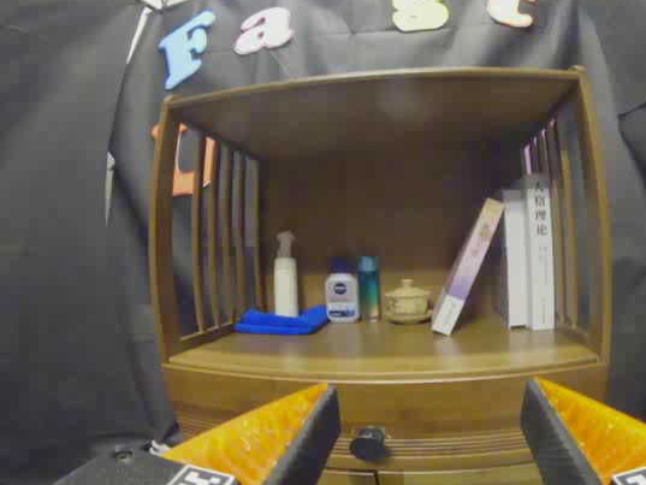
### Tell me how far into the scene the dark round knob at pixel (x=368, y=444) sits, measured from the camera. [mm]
approx. 356 millimeters

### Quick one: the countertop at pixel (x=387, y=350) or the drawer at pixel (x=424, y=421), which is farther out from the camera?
the countertop

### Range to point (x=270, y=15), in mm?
approx. 1307 millimeters

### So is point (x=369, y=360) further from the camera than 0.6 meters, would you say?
nope

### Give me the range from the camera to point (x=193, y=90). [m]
approx. 1.321 meters

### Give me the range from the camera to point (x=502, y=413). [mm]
approx. 342 millimeters

